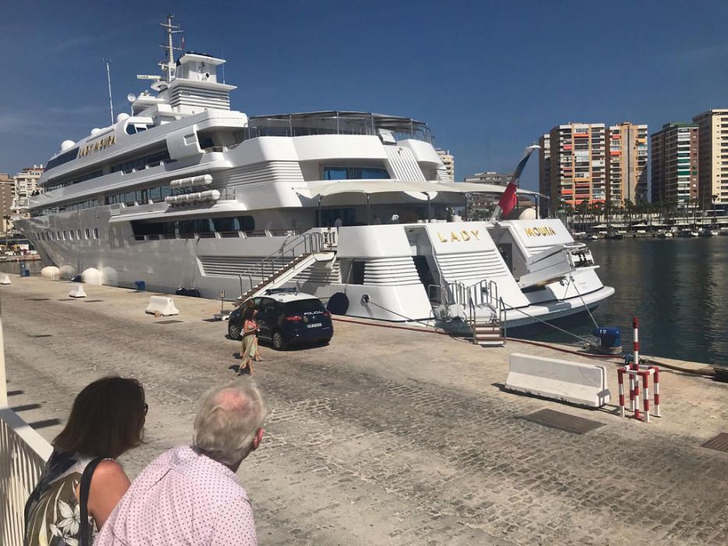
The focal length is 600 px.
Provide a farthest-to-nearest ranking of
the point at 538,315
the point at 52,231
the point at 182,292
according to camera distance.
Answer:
the point at 52,231 > the point at 182,292 > the point at 538,315

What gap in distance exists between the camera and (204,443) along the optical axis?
8.38 feet

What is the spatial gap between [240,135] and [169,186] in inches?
194

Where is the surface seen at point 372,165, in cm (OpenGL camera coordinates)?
(34, 422, -2358)

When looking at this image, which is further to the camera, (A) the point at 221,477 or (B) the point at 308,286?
(B) the point at 308,286

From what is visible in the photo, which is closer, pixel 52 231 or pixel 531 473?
pixel 531 473

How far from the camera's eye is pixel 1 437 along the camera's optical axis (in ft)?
15.3

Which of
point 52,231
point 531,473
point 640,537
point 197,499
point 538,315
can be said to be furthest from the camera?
point 52,231

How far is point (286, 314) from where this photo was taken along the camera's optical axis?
562 inches

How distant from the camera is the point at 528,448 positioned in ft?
24.2

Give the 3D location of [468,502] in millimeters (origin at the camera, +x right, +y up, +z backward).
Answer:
(1034, -2271, -5926)

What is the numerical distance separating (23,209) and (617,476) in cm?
5115

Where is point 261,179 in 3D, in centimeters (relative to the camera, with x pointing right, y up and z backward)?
(-391, 360, -2292)

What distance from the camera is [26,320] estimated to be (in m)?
20.8

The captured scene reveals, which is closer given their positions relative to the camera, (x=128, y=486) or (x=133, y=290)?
(x=128, y=486)

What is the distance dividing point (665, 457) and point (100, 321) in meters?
18.1

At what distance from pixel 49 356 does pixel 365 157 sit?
12940 mm

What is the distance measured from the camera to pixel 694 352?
66.4 feet

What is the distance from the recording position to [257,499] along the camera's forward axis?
6.16 meters

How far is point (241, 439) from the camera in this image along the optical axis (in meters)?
2.60

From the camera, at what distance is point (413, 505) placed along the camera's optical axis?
19.4ft

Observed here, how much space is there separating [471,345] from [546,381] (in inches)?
179

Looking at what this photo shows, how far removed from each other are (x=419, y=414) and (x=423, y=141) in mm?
17922
